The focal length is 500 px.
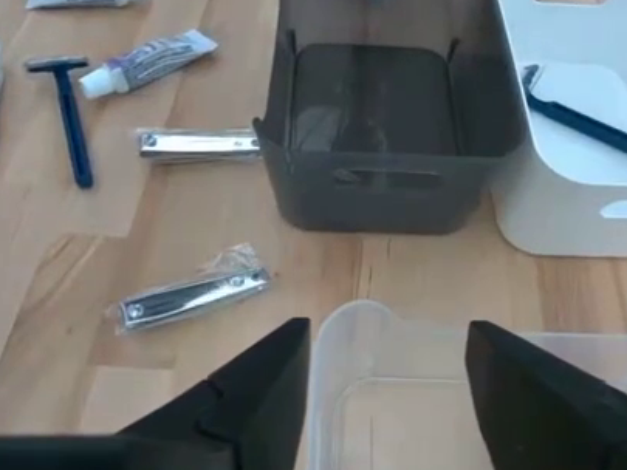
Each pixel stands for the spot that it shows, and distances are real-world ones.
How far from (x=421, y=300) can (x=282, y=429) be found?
0.218 meters

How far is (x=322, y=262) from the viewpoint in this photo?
30.1 cm

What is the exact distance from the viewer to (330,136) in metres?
0.354

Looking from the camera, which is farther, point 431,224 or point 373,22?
point 373,22

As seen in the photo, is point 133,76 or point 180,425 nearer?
point 180,425

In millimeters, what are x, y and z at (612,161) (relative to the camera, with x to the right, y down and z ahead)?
(209, -52, 335)

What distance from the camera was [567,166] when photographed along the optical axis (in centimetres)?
33.5

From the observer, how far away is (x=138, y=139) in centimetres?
35.3

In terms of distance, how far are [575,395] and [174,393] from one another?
229 mm

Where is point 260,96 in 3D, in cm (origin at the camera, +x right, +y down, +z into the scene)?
(-3.8, -10.1, 37.6)

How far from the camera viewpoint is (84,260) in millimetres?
303

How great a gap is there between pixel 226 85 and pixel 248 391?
1.124ft

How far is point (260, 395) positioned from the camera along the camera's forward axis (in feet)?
0.227

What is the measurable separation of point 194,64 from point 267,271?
7.50 inches

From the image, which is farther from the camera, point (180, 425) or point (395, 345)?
point (395, 345)

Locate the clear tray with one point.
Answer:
(406, 432)

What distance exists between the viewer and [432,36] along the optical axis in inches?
15.27

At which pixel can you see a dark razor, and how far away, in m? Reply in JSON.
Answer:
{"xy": [596, 126], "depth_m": 0.342}

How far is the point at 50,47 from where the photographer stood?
40.3cm
